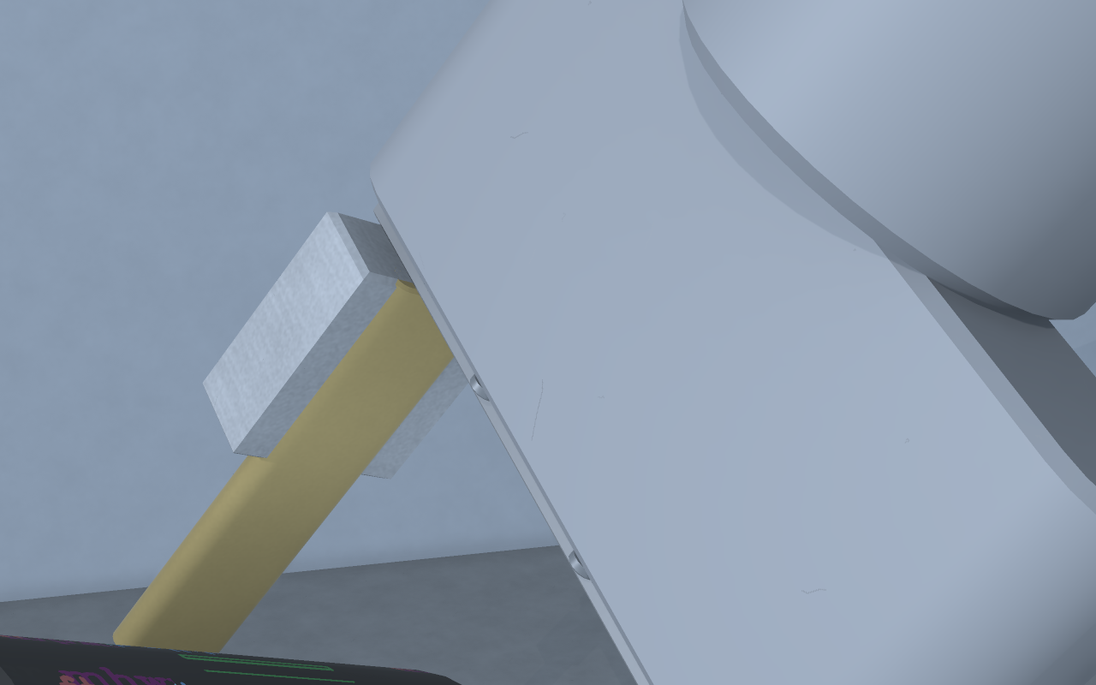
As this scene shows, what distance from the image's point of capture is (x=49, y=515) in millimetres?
3286

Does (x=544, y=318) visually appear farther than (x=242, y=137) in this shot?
No

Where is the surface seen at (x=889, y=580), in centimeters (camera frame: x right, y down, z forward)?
(3.9, 2.7, 23.3)

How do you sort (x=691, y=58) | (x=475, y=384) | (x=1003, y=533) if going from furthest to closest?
(x=475, y=384) → (x=691, y=58) → (x=1003, y=533)

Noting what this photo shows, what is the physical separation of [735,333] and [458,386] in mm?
90

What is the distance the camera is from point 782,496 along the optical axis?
0.806 ft

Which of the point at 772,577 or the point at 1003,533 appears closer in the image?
the point at 1003,533

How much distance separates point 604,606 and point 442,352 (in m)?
0.068

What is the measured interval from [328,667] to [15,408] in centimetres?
298.4

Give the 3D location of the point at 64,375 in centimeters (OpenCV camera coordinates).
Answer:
(-76.9, 5.2, 321.8)

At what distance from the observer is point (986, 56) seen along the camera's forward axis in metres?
0.223

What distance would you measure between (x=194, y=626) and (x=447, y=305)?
0.091 meters

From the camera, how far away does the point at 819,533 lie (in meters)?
0.241

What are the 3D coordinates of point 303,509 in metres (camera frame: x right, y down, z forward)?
(-0.041, 0.028, 0.341)

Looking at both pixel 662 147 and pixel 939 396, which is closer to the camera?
pixel 939 396

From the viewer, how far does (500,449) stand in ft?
11.270

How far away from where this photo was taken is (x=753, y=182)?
0.258m

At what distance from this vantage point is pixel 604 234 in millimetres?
276

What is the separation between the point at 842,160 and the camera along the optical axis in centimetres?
23.2

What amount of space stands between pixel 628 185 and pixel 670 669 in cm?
6.6

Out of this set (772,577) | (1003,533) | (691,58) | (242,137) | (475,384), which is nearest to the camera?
(1003,533)

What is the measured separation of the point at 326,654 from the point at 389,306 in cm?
288.0

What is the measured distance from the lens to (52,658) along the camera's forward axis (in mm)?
300
